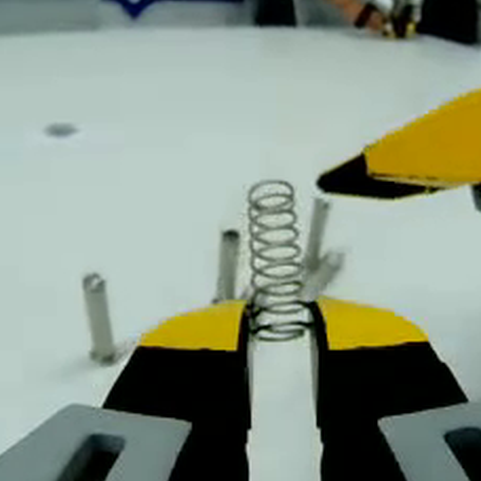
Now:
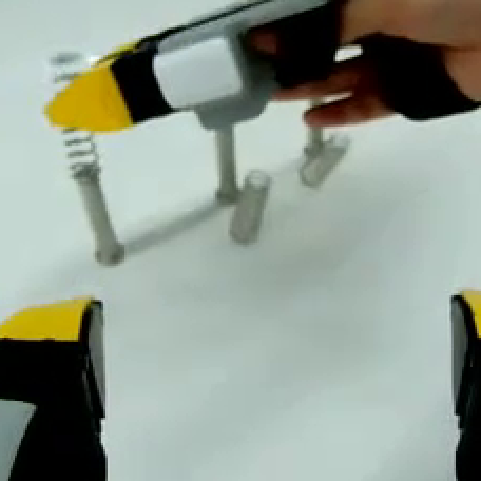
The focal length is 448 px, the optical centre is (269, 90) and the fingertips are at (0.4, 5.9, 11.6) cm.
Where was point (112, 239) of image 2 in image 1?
[109, 342]
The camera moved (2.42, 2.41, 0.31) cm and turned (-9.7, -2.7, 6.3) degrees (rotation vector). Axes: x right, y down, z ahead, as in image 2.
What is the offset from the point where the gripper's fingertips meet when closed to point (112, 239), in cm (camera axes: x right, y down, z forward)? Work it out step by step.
Match in image 1: (109, 342)
Lens distortion: too large to triangulate
Depth ≈ 21.8 cm
Right of the camera ≈ -8.3 cm
Down from the camera ≈ 7.9 cm
From the fingertips = (right, down, depth) − fingertips = (-8.3, 7.9, 21.8) − (0.4, 5.9, 11.6) = (-8.7, 2.0, 10.2) cm
Between the fingers? no
